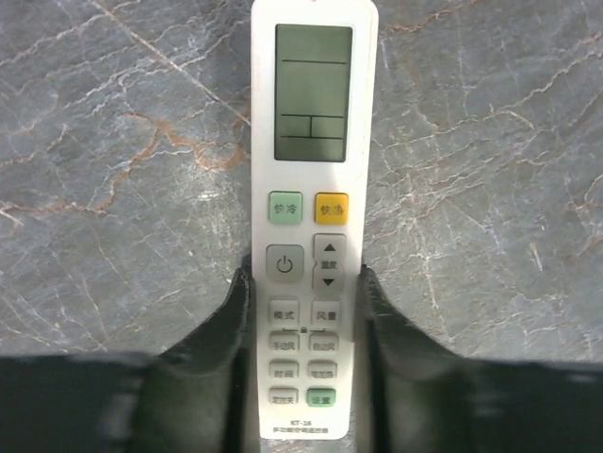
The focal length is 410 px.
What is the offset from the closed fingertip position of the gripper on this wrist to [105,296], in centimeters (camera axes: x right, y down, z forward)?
(-7.7, 0.7, 0.6)

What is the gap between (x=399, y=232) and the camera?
0.486ft

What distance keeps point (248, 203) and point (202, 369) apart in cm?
8.5

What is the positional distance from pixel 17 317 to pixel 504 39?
201 mm

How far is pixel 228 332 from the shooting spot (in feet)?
0.293

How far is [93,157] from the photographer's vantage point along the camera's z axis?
0.459ft

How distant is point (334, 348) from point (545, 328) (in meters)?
0.090

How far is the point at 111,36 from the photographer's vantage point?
0.129 metres

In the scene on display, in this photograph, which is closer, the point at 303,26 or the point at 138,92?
the point at 303,26

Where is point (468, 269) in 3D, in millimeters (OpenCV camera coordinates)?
(64, 16, 152)

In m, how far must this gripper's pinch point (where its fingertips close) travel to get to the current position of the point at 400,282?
0.034

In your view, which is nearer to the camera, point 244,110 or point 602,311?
point 244,110

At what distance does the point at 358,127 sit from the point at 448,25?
0.049 meters

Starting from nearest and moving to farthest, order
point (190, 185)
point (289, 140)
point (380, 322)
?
point (380, 322) < point (289, 140) < point (190, 185)

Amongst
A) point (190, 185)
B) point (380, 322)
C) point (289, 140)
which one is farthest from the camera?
point (190, 185)

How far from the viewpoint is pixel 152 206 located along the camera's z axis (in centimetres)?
14.5

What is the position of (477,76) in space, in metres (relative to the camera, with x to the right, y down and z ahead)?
(0.059, -0.050, 0.133)

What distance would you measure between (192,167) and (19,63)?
0.203 feet

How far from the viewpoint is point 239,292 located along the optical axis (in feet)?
0.391

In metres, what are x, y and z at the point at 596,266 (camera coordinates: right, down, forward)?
(0.115, 0.016, 0.152)

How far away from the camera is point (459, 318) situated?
15.8 centimetres

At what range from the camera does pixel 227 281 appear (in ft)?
0.503

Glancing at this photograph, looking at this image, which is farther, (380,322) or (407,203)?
(407,203)

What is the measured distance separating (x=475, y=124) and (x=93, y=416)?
0.139m

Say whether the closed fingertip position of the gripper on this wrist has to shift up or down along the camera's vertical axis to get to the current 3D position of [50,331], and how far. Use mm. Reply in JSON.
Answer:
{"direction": "down", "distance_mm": 21}

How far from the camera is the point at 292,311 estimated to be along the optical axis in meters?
0.137

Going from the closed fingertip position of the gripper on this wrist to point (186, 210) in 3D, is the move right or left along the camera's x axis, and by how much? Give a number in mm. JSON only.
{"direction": "left", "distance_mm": 45}
